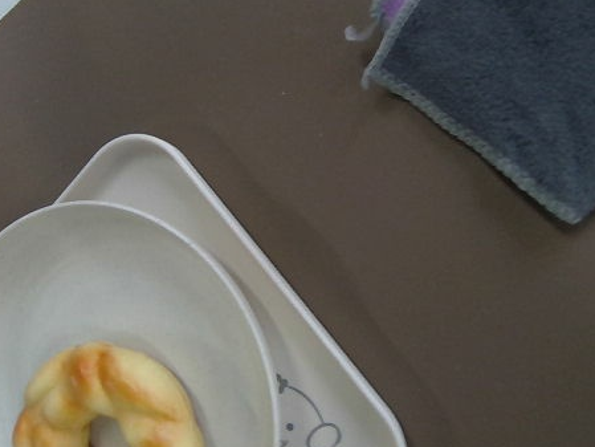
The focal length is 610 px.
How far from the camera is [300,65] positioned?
284mm

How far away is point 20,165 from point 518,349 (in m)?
0.284

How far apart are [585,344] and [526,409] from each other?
0.119 ft

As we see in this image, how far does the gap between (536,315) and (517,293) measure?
1.1 centimetres

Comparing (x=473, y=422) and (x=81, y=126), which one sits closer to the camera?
(x=473, y=422)

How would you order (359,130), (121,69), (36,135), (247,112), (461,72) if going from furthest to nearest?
(36,135)
(121,69)
(247,112)
(359,130)
(461,72)

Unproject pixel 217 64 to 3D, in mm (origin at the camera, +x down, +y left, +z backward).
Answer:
(-79, 39, -302)

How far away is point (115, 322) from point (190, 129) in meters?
0.108

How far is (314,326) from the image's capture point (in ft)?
0.929

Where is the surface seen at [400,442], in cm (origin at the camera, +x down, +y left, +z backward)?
(9.5, -4.5, -27.1)

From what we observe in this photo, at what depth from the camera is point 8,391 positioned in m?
0.359

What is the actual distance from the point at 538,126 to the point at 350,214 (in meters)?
0.090

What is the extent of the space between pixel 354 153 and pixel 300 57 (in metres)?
0.053

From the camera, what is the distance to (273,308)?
29.3cm

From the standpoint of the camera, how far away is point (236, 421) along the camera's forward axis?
0.973 ft

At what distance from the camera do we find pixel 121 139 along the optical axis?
12.66 inches

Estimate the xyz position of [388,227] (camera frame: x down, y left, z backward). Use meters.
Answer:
(0.002, -0.041, -0.271)

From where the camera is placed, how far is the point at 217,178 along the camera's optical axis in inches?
11.99

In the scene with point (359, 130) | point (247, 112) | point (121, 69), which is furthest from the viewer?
point (121, 69)

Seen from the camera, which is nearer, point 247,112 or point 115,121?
point 247,112

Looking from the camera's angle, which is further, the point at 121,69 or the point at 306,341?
the point at 121,69

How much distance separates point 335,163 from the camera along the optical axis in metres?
0.279

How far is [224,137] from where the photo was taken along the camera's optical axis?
302mm
